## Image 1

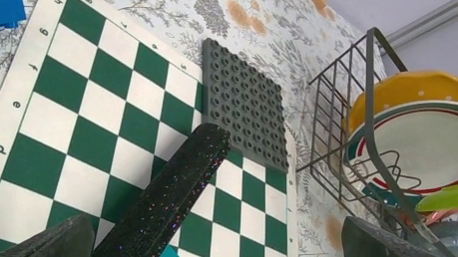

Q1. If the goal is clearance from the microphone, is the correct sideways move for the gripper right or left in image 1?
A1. right

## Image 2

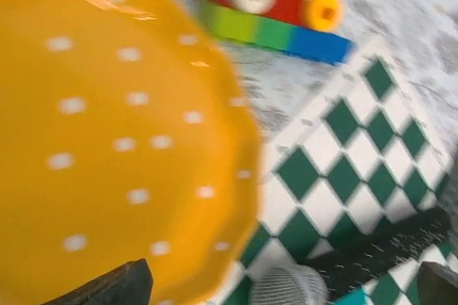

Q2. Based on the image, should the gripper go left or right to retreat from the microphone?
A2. left

